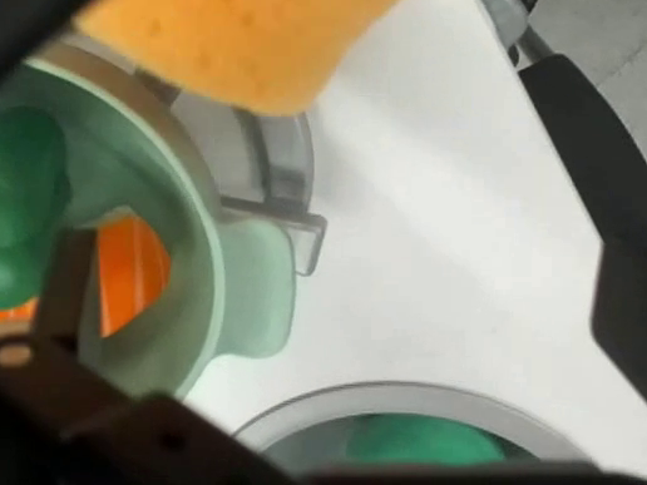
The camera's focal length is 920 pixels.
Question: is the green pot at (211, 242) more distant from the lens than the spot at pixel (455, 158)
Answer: Nope.

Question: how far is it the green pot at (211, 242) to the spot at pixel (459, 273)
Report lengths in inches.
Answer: 4 inches.

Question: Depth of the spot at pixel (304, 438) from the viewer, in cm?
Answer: 34 centimetres.

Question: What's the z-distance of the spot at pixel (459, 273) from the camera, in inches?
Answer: 12 inches.

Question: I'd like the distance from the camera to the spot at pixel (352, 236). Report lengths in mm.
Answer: 306 millimetres.

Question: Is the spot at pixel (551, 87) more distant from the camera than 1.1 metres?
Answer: Nope.

